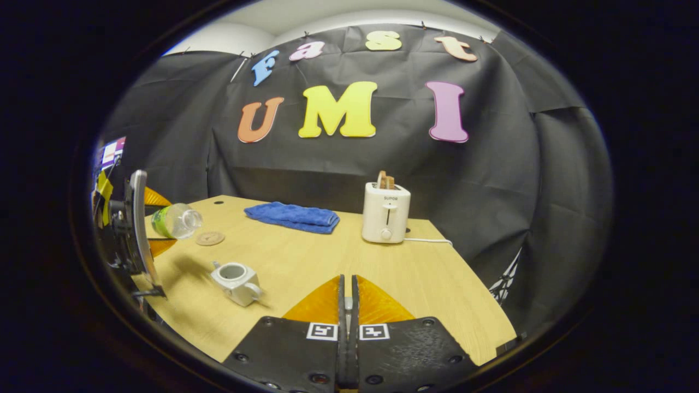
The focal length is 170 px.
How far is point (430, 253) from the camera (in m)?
0.424
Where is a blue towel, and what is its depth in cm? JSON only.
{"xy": [314, 220], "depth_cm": 58.0}
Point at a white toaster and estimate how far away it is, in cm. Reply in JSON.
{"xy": [386, 202], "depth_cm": 45.9}
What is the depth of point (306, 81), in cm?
67.1
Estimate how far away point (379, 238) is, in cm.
48.5
